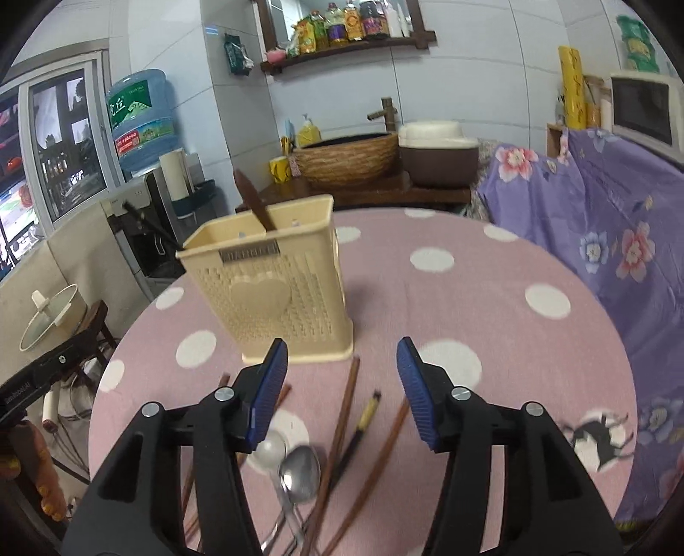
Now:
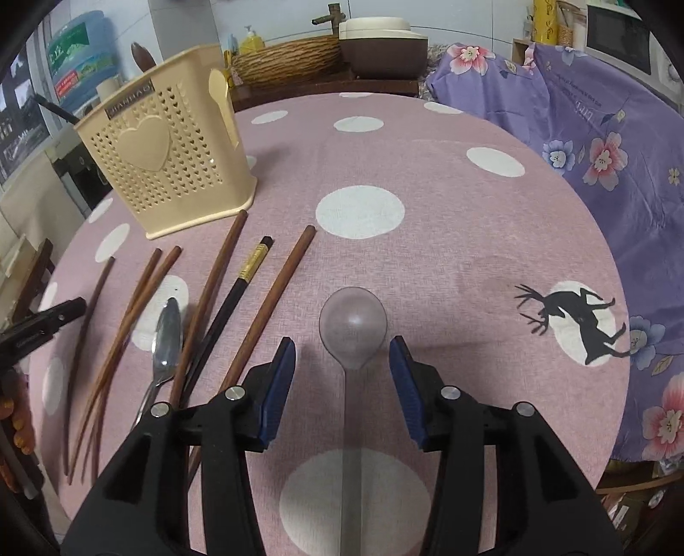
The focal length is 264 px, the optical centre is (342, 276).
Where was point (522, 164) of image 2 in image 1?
[568, 300]
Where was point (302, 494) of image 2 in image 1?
out of view
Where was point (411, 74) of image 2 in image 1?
[463, 182]
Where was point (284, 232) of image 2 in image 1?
[388, 385]
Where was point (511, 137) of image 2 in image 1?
[560, 266]
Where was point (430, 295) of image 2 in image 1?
hidden
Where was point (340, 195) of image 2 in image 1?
[431, 350]
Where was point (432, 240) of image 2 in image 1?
[502, 394]
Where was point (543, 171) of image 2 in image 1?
[585, 305]
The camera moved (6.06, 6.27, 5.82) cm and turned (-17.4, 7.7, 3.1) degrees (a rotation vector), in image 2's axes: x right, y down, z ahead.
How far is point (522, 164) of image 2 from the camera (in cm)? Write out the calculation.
In image 1: (568, 300)
Lens distortion: too large to triangulate
Estimated depth: about 23.8 cm
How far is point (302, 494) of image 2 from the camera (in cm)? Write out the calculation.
In image 1: out of view, so can't triangulate
Estimated depth: about 9.2 cm
